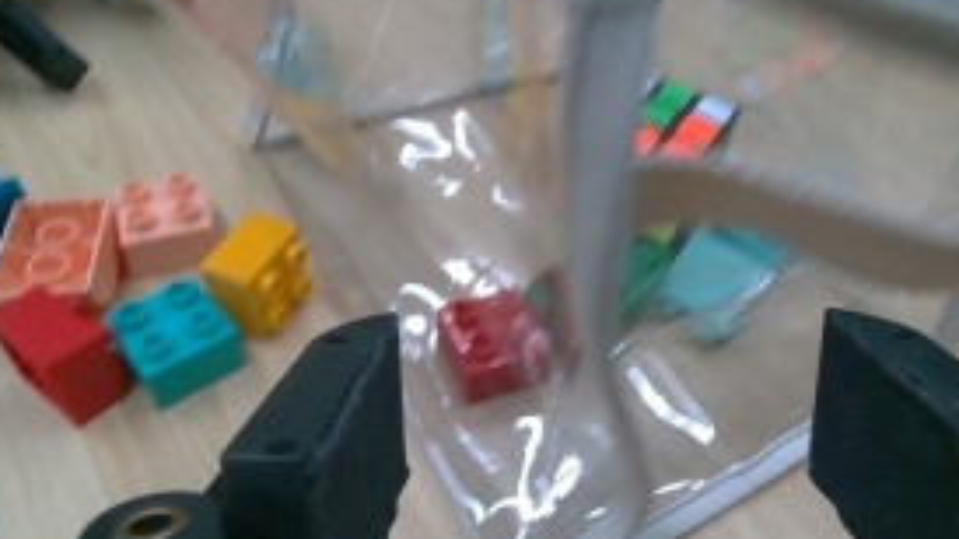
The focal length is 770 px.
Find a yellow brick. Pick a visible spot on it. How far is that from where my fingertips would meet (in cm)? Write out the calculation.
Where the fingertips would meet: at (608, 356), depth ≈ 11.2 cm
Yellow brick: at (253, 271), depth ≈ 25.4 cm
Ahead = object depth - fingertip depth = 25.4 - 11.2 = 14.2 cm
Right of the fingertips ≈ -10.7 cm
Down from the fingertips ≈ -2.0 cm
Total distance = sqrt(ahead^2 + right^2 + down^2) = sqrt(14.2^2 + (-10.7)^2 + (-2.0)^2) = 17.9 cm
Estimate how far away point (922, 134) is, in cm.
41.5
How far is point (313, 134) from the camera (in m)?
0.35
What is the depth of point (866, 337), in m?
0.09
